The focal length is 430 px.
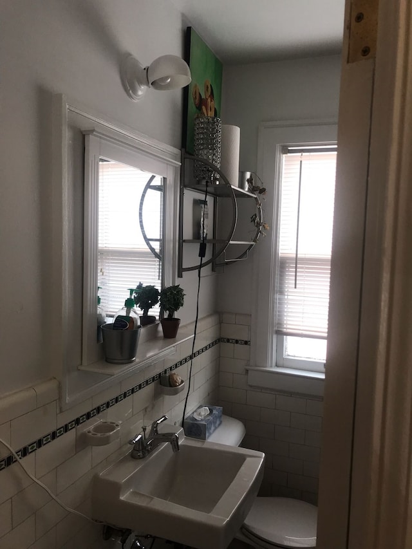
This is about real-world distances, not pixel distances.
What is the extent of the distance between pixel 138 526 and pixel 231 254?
4.97 ft

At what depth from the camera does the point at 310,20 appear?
1.95 meters

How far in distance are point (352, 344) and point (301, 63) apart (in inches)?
89.0

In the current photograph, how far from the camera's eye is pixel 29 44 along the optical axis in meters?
1.07

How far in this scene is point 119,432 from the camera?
133cm

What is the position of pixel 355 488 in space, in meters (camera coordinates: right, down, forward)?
(0.16, 0.22, 0.45)

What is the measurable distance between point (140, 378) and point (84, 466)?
387 millimetres

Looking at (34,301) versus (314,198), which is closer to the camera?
(34,301)

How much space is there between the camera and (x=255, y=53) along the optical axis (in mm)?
2285

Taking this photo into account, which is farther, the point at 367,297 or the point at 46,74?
the point at 46,74

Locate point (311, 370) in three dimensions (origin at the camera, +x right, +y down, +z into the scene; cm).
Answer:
(60, 54, 245)

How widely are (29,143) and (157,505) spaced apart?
112 cm

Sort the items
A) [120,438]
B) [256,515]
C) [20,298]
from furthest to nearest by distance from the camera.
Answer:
1. [256,515]
2. [120,438]
3. [20,298]

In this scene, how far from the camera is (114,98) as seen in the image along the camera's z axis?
1.43 metres

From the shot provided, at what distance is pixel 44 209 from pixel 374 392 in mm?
974

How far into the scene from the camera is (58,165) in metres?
1.15

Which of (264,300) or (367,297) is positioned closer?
(367,297)

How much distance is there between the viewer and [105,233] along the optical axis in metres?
1.42

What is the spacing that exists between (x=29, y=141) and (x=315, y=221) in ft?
5.50

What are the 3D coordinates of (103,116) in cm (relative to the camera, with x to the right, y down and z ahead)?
(-32, -49, 134)

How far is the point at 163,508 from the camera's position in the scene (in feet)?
4.37

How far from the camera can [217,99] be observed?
7.73 ft

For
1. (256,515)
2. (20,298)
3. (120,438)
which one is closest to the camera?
(20,298)
